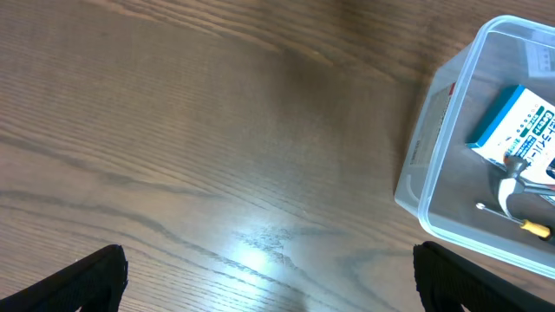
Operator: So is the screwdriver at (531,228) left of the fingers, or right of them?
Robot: right
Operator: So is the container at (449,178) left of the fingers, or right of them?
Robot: right
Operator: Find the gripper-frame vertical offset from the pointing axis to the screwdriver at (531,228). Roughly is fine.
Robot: 5in down
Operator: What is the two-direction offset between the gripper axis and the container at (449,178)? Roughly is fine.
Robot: 8in right; 4in down
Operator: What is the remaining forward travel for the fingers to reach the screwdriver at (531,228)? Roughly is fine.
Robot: around 7in
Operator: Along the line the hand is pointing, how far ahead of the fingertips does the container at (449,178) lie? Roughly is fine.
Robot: around 8in
